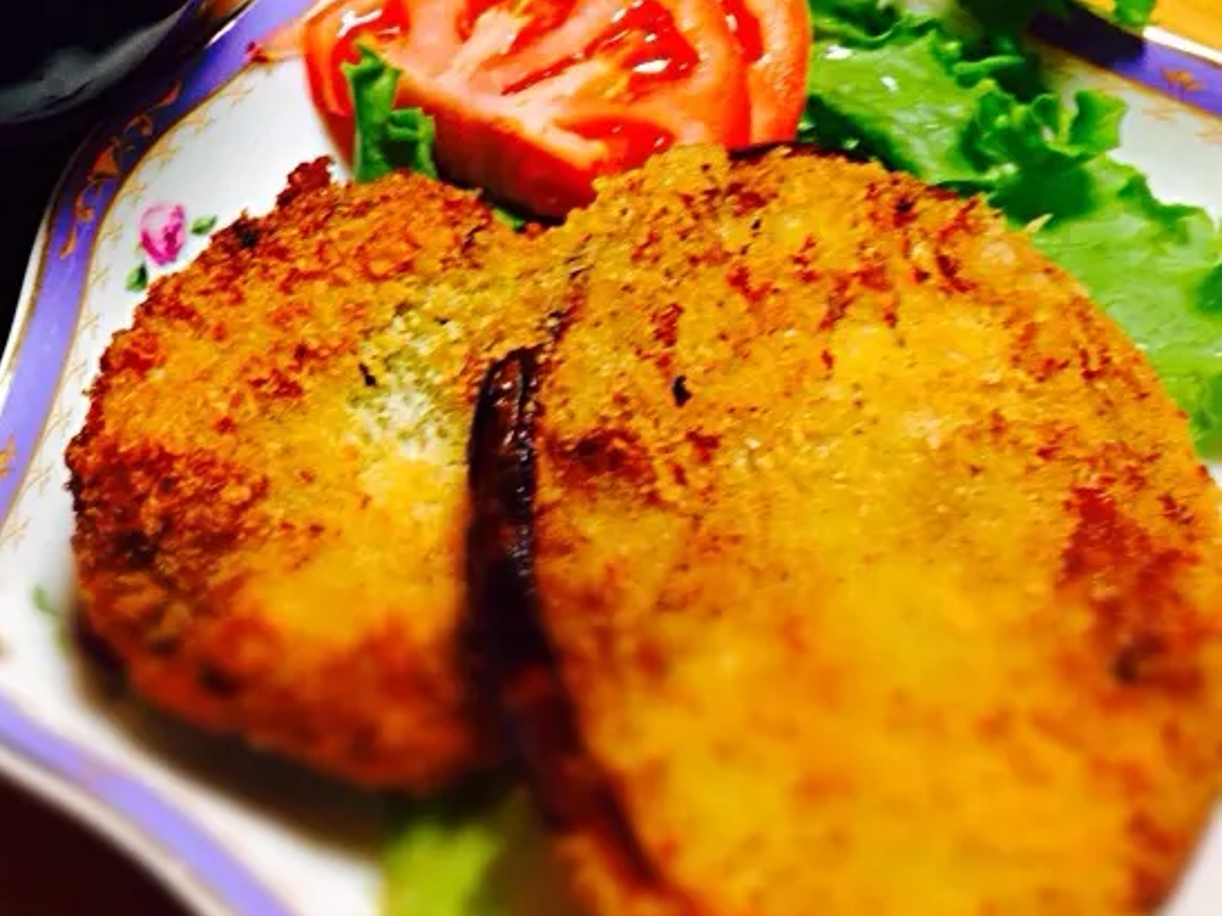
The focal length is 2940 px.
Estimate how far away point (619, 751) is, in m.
0.344
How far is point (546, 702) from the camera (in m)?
0.346
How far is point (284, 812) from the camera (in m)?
0.358
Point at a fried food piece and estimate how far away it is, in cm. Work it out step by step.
Position in the image: (304, 474)
Edge pixels: (264, 742), (354, 188)
Size in pixels = √((354 - 264)² + (742 - 188)²) = 561 px
True size ≈ 7.2 cm
Distance = focal length · true size / size in pixels = 2940 · 7.2 / 561 = 37.7 cm
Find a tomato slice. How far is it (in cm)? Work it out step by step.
Position in the image: (541, 61)
Edge pixels: (304, 39), (742, 79)
Size in pixels = √((742 - 304)² + (79 - 39)²) = 440 px
True size ≈ 6.4 cm
Distance = focal length · true size / size in pixels = 2940 · 6.4 / 440 = 42.8 cm
